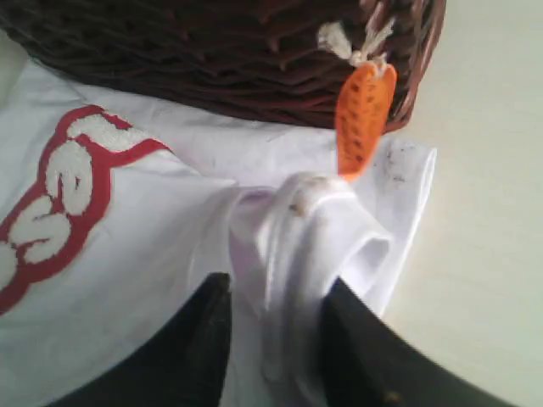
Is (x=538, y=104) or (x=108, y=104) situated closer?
(x=538, y=104)

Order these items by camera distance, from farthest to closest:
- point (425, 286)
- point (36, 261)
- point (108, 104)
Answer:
point (108, 104), point (36, 261), point (425, 286)

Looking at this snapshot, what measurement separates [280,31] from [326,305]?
11.2 centimetres

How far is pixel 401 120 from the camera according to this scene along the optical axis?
21.5 centimetres

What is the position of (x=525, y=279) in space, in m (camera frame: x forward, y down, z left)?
(0.189, 0.041, -0.115)

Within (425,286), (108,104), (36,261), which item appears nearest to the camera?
(425,286)

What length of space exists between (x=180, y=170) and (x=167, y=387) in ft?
0.569

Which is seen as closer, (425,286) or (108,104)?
(425,286)

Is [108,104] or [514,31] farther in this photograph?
[108,104]

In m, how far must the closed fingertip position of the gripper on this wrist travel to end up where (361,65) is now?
0.101

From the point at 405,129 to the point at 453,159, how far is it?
0.030m

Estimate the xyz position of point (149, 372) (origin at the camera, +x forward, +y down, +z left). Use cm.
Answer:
(7.0, 3.1, 2.0)

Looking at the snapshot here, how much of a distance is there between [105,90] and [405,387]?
0.977 ft

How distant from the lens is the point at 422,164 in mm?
221

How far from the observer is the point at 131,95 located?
29.8cm

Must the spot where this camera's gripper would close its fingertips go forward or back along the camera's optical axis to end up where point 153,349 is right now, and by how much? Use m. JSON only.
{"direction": "back", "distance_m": 0.043}

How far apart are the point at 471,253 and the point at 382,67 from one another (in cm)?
9.9

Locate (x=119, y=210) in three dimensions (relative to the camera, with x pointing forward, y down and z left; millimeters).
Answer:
(224, 13, 81)

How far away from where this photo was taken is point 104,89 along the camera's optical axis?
0.308 metres

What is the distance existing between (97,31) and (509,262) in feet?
0.773

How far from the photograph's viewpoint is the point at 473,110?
224mm

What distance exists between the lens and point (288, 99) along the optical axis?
0.724 feet

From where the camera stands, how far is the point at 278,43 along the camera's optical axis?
17.5 centimetres

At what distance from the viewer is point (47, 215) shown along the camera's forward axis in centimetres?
24.0

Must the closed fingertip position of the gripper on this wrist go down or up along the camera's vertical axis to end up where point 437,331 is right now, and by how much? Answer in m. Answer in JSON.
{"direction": "down", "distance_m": 0.032}

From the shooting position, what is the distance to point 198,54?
20.6 centimetres

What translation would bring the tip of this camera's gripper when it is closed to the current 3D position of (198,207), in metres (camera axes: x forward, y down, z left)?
(0.094, -0.023, 0.038)
